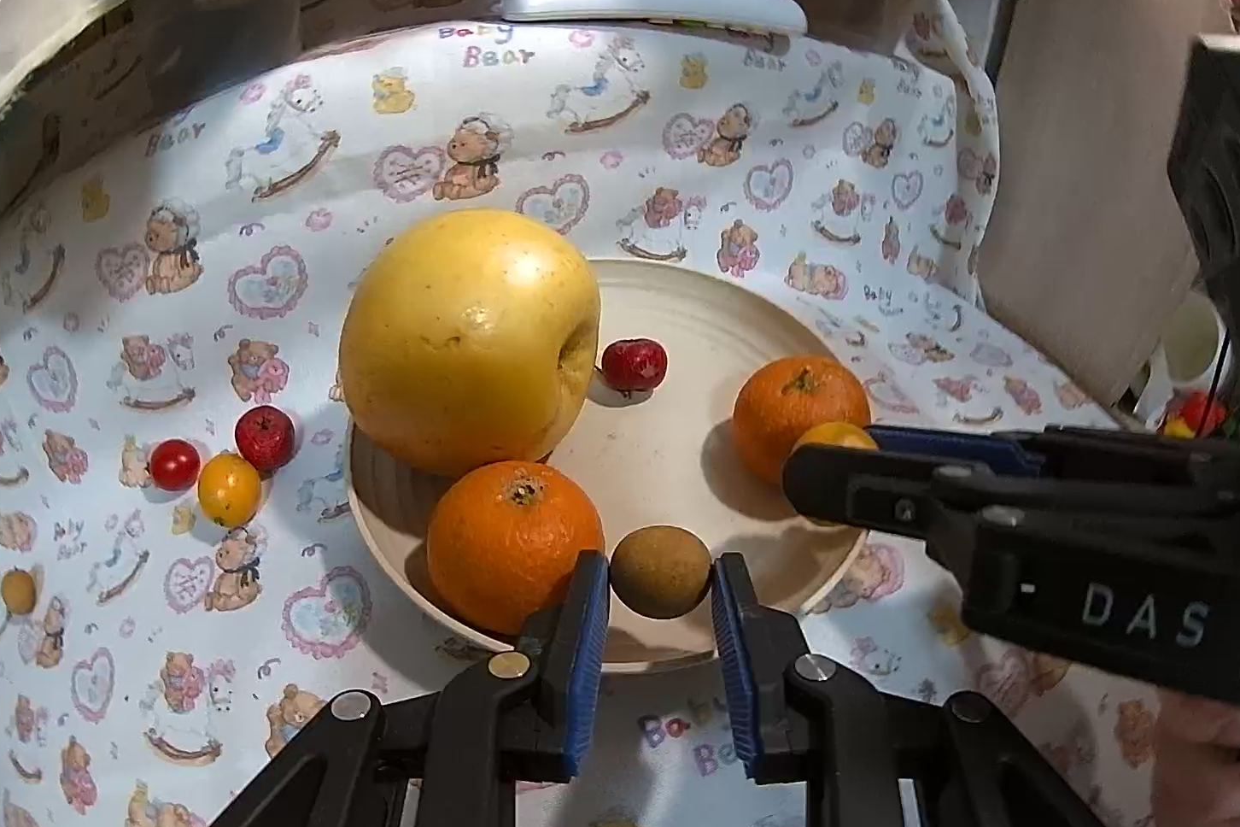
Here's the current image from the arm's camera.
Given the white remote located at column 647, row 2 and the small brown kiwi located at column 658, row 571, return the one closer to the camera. small brown kiwi
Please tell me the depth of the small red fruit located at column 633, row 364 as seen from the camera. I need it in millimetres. 204
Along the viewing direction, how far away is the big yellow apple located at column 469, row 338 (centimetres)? 12.7
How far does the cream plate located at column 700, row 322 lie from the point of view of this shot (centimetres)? 24.7
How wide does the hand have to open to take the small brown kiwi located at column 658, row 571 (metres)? 0.023
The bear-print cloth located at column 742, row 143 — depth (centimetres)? 24.7
